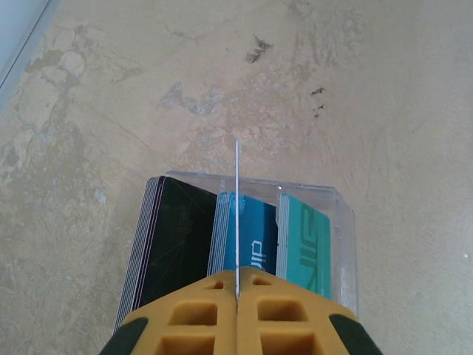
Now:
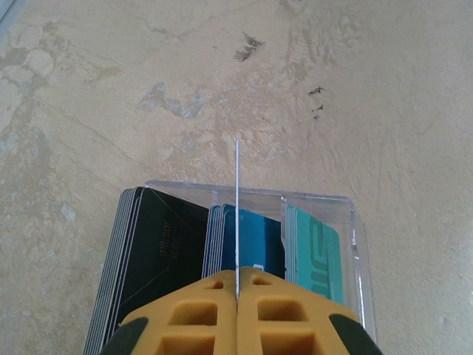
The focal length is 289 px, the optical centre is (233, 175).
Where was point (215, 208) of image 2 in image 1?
[222, 194]
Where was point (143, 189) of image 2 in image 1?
[164, 178]
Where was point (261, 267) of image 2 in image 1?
[259, 243]
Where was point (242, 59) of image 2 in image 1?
[252, 61]
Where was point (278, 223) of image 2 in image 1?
[275, 208]
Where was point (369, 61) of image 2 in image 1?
[369, 63]
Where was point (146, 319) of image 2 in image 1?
on the gripper
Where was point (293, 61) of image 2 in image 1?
[299, 62]
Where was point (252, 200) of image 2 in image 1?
[254, 188]
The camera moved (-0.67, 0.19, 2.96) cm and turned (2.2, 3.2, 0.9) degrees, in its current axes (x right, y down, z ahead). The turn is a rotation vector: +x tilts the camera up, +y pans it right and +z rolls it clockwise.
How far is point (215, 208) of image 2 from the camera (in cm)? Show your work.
Match in image 1: (222, 194)
Lens distortion: small
Without the rotation = (222, 194) rotated by (-2.2, -3.2, -0.9) degrees = (206, 206)
Shift in x = 206 − 215 = -9 px, too small to triangulate
Depth by eye ≈ 13.2 cm
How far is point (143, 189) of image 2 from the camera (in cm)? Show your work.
Match in image 1: (164, 178)
Lens distortion: small
Without the rotation = (164, 178) rotated by (-2.2, -3.2, -0.9) degrees = (147, 190)
Shift in x = 147 − 143 = 4 px, too small to triangulate
Depth by eye ≈ 12.4 cm
